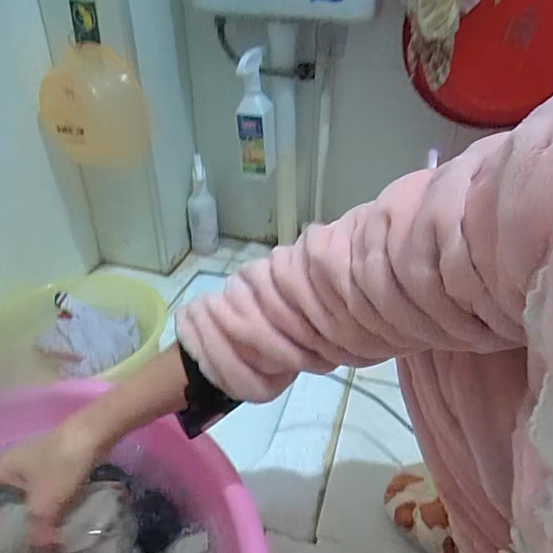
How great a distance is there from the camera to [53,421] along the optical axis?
585 mm

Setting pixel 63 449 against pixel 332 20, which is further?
pixel 332 20

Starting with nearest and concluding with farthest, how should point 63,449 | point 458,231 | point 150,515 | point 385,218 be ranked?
point 458,231, point 385,218, point 63,449, point 150,515

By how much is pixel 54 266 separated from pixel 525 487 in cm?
107.9

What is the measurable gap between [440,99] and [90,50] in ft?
2.021

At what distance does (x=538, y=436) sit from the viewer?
0.523ft

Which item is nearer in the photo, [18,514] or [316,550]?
[18,514]

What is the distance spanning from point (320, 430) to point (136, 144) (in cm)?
63.3

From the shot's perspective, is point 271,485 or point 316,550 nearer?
point 316,550

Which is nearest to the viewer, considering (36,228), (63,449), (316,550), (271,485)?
(63,449)

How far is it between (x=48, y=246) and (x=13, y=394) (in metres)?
0.595

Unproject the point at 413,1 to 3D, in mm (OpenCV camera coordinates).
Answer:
(201, -405, 675)

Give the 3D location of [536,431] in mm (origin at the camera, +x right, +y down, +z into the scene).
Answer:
(91, 54, 160)

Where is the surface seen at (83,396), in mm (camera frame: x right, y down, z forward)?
(-250, 156, 596)

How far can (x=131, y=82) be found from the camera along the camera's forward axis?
2.696 ft

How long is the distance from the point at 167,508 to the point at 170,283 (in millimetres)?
626

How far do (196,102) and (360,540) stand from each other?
0.939m

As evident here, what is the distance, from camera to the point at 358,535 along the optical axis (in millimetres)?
597

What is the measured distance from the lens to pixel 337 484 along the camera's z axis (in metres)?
0.653

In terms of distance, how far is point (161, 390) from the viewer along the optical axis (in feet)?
1.209

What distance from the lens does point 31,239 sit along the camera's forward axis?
41.00 inches

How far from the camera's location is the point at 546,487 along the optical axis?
0.225 metres

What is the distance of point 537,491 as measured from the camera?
230mm
